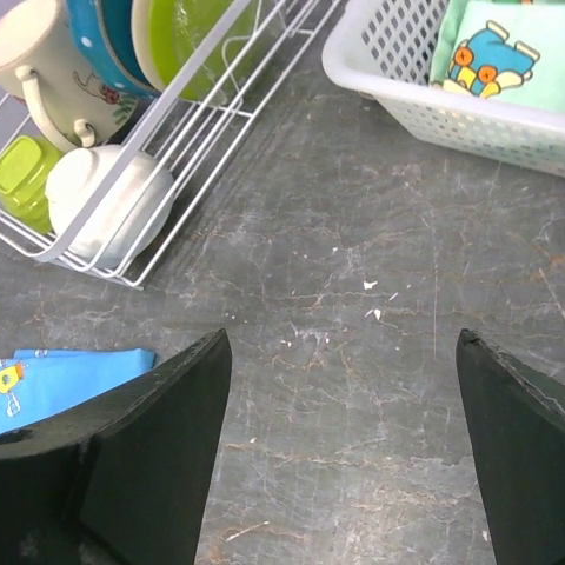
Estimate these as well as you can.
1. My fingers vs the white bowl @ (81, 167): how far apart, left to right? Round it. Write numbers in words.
left: nine inches
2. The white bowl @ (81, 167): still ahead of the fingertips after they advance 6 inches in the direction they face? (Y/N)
Y
